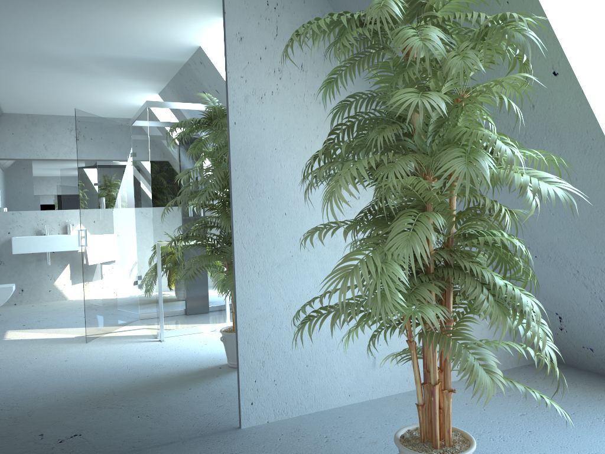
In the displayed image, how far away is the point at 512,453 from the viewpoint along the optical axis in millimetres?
2284

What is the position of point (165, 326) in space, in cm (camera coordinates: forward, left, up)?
(250, 65, -47)

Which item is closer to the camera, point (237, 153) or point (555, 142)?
point (555, 142)

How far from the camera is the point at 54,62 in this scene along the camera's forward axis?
228cm

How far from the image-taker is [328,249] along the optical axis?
2.86 metres

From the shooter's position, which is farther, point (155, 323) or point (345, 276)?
point (155, 323)

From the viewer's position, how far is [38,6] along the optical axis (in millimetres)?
2249

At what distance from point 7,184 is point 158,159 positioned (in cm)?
64

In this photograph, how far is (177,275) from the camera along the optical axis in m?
2.52

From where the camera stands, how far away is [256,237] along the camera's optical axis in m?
2.68

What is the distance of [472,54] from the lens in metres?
1.46

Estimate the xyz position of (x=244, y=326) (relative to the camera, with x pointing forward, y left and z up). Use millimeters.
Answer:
(2656, 292, -502)

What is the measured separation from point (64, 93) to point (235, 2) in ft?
3.10

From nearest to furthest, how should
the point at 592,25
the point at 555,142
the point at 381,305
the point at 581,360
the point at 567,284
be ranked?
the point at 381,305 → the point at 592,25 → the point at 555,142 → the point at 567,284 → the point at 581,360

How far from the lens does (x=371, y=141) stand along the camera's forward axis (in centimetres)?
174

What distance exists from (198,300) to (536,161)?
1626 millimetres

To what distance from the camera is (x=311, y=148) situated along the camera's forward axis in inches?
111

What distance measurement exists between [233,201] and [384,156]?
1182mm

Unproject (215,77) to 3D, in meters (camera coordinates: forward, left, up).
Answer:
(2.59, 0.43, 0.74)

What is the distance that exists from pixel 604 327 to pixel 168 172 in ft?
8.28

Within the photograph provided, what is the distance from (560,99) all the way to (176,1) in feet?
5.88

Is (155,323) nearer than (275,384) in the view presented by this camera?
Yes

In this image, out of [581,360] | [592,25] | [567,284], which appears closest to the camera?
[592,25]
